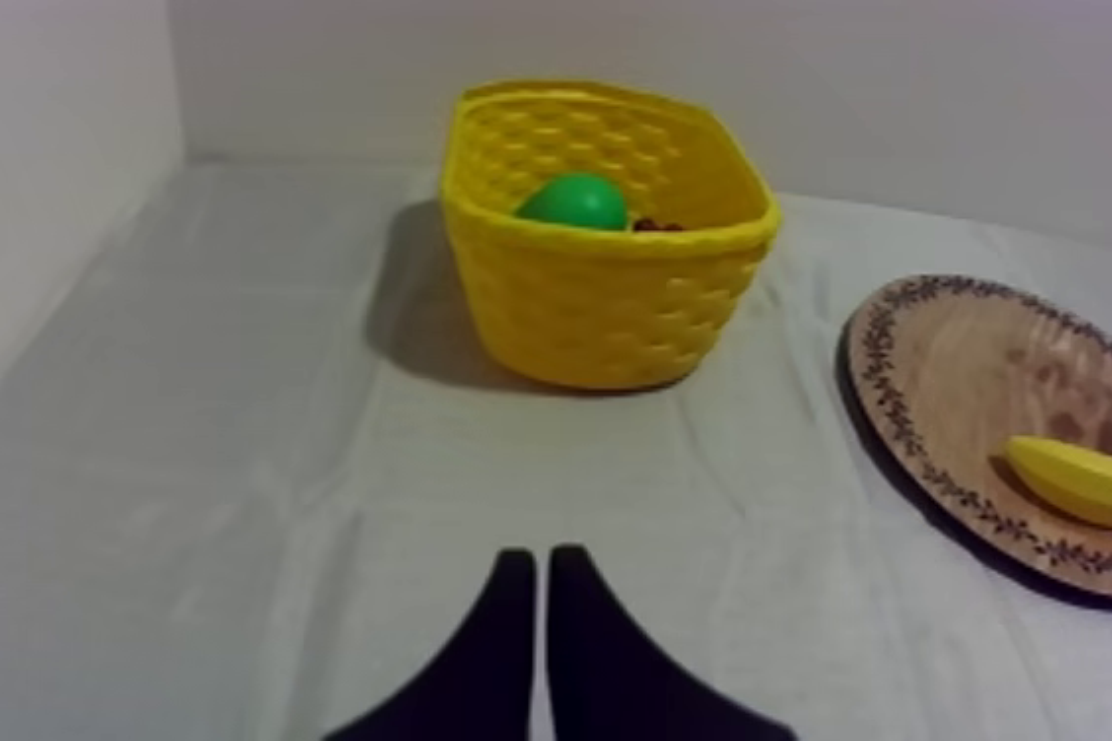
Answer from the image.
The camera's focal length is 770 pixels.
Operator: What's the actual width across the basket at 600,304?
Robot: 16.4 cm, roughly.
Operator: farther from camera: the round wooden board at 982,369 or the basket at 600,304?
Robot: The farther one is the round wooden board.
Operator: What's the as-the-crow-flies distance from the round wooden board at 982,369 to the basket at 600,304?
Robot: They're about 29.7 cm apart.
